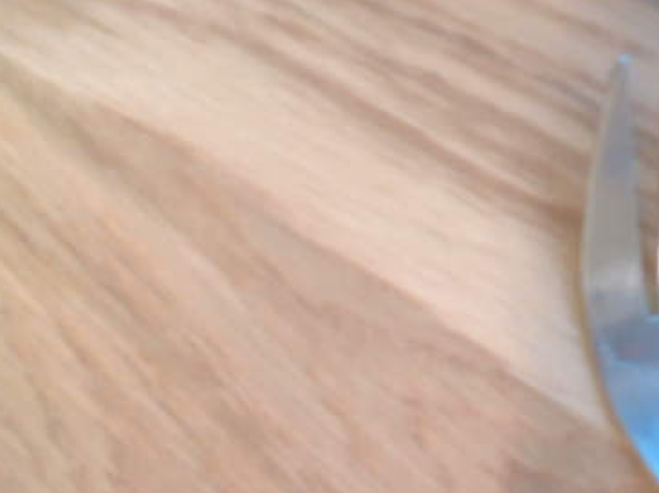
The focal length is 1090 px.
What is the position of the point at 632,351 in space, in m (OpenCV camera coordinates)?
(0.037, 0.013, 0.134)

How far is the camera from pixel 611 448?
0.456 ft

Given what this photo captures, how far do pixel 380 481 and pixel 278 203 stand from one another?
0.125 ft

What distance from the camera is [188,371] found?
143 millimetres

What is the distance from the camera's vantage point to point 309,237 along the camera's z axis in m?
0.14

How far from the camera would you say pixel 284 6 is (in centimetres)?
13.7

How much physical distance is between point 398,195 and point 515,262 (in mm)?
17

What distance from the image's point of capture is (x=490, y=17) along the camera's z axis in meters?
0.14

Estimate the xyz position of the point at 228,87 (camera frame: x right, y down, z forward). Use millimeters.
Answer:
(-13, -20, 139)

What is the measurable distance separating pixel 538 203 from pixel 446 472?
0.119 feet

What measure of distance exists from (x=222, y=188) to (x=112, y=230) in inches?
0.59

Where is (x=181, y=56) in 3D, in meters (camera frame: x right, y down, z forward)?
(-0.019, -0.024, 0.139)

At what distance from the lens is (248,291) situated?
0.464 ft

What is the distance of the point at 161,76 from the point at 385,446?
0.181ft

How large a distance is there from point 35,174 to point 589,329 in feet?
0.24

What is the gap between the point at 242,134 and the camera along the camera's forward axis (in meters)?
0.14

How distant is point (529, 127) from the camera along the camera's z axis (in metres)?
0.14

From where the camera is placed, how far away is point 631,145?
13.4cm
